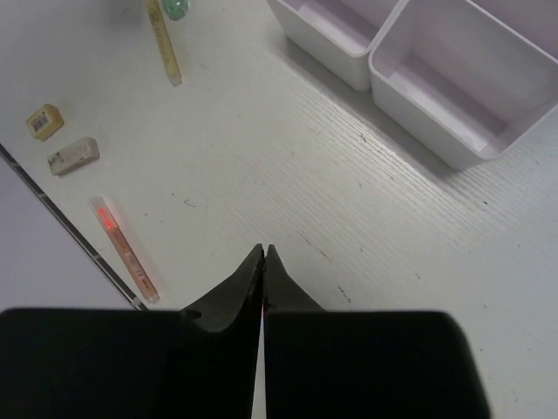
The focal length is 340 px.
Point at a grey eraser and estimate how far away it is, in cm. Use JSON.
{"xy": [72, 155], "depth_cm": 33.8}
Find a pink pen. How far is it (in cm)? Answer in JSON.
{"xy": [122, 244], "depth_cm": 32.9}
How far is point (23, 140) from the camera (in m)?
0.37
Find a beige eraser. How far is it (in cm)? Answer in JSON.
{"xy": [44, 120], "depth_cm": 34.6}
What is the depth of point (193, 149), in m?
0.31
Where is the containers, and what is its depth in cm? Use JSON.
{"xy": [418, 70], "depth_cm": 25.5}
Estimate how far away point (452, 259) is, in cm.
25.4
